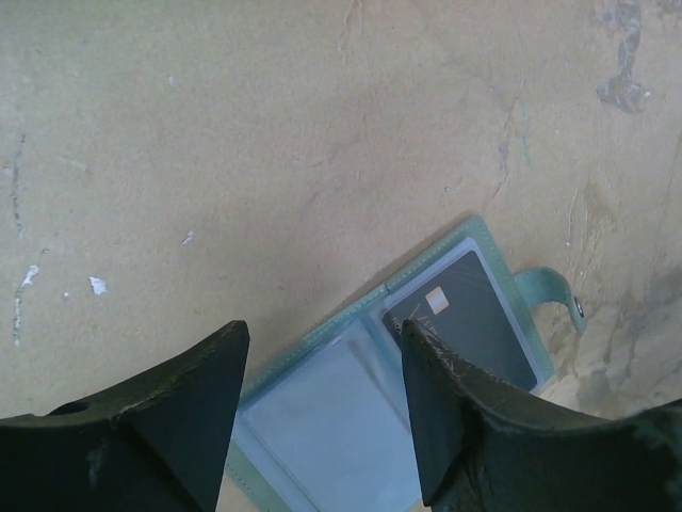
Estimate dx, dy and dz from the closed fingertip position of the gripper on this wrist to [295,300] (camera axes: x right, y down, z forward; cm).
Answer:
(-1.4, -0.7, 3.1)

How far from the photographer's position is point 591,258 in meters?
0.228

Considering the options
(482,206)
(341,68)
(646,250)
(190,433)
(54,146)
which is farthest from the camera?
(646,250)

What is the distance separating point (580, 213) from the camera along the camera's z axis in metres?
0.222

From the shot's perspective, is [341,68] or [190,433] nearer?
[190,433]

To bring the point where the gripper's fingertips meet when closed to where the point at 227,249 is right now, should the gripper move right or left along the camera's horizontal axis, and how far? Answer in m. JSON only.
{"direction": "left", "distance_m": 0.040}

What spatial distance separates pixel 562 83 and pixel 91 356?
9.75 inches

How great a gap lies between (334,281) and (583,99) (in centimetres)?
16.1

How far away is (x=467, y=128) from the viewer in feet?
0.638

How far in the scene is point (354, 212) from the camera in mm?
182

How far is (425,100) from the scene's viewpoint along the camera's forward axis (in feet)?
0.611

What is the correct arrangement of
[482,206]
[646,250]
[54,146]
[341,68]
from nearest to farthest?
[54,146]
[341,68]
[482,206]
[646,250]

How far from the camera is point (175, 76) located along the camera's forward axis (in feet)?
0.506

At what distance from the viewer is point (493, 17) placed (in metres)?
0.192

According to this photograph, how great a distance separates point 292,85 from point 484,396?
0.457ft

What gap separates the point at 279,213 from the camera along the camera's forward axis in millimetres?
172

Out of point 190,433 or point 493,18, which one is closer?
point 190,433

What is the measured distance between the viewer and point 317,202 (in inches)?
6.96

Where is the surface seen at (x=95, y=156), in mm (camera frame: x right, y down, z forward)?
(-91, -38, 149)

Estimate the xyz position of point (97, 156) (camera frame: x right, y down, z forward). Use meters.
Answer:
(-0.091, -0.038, 0.150)

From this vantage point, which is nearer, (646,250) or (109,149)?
(109,149)

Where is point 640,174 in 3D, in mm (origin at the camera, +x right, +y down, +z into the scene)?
(167, -48, 232)

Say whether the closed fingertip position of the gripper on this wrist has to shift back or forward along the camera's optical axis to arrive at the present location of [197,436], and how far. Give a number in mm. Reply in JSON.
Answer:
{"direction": "back", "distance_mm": 54}

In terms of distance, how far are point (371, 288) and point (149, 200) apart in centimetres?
9.9

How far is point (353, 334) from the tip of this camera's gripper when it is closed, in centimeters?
3.4

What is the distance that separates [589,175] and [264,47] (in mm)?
177

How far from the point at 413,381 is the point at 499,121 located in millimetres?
140
